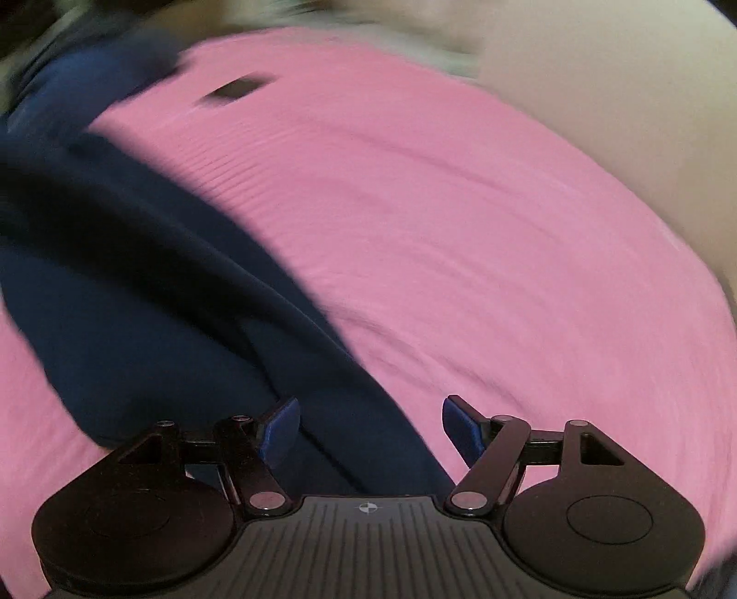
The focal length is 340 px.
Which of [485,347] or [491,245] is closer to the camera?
[485,347]

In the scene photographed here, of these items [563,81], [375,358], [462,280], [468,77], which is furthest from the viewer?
[468,77]

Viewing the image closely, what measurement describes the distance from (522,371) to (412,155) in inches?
16.75

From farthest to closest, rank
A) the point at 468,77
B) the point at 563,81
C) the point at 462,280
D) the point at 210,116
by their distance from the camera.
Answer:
the point at 468,77, the point at 563,81, the point at 210,116, the point at 462,280

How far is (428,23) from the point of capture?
1.21 meters

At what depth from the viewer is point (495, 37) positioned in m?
0.76

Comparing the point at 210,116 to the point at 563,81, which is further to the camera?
the point at 563,81

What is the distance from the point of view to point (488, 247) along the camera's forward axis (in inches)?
18.39

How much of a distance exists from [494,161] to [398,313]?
1.547ft

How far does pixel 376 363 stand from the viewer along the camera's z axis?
32.9cm

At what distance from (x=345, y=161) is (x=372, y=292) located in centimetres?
27.2

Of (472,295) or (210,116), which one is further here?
(210,116)

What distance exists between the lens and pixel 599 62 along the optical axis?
0.60 metres

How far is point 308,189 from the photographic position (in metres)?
0.46

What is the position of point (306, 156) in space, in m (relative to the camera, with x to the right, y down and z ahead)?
(-0.108, -0.260, 0.513)

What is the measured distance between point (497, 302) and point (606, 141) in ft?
2.65

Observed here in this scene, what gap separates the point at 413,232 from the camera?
1.476 feet

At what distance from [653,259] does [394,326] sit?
2.325ft

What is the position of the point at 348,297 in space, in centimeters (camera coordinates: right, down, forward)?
(-2.6, -2.0, 36.8)

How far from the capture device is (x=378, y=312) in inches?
14.36

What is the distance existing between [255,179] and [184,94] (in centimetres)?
45.2

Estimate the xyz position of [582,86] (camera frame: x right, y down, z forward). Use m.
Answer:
(0.609, -0.665, 0.688)

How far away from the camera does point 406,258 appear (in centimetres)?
41.9
